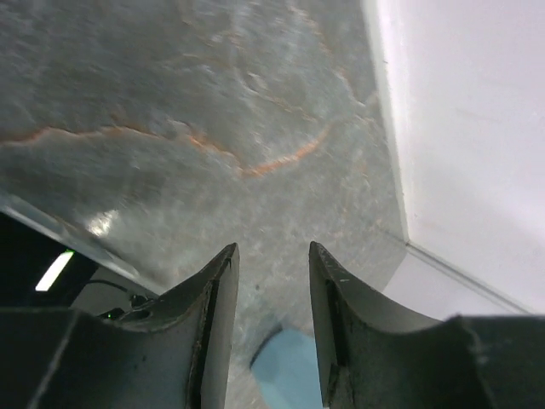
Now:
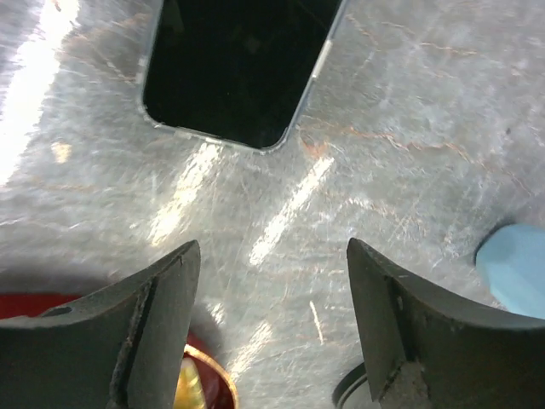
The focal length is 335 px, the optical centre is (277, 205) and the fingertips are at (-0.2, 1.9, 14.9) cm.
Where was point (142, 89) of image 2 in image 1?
out of view
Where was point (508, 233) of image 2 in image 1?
[272, 351]
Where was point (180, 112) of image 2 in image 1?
out of view
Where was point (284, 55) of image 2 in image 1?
out of view
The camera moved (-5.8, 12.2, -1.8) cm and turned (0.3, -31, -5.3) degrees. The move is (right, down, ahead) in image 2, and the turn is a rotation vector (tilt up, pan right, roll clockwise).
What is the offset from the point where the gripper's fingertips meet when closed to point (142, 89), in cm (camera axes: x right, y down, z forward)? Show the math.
In image 1: out of view, so can't triangulate
Depth by eye ≈ 13.6 cm
Right of the camera = (x - centre x) * depth / focal length = (142 - 277) * 13.6 / 335 = -5.5 cm
Down from the camera = (y - centre y) * depth / focal length = (89 - 205) * 13.6 / 335 = -4.7 cm
From the fingertips = (right, down, depth) - fingertips = (-5.5, -4.7, 13.6) - (-0.2, 1.9, 14.9) = (-5.3, -6.6, -1.3) cm
Is that point where the fingertips would close? no
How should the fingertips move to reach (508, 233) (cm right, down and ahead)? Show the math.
In image 1: (272, 351)
Lens distortion: small
With the camera's turn undone = (272, 351) rotated by (-0.3, 31, 5.3) degrees = (454, 382)
Parallax in y = 382 - 233 = 149 px
Pixels from centre = 382 - 205 = 177 px
Depth = (focal length * move down - pixels from centre * move ahead) / parallax = (335 * 12.2 - 177 * (-1.8)) / 149 = (4087 - (-318.6)) / 149 = 4405.6 / 149 = 29.6 cm
Right of the camera ≈ 20.7 cm
Down from the camera ≈ 2.4 cm
From the fingertips = (right, down, depth) - fingertips = (20.7, 2.4, 29.6) - (-0.2, 1.9, 14.9) = (20.9, 0.5, 14.7) cm
Is that point where the fingertips would close? no
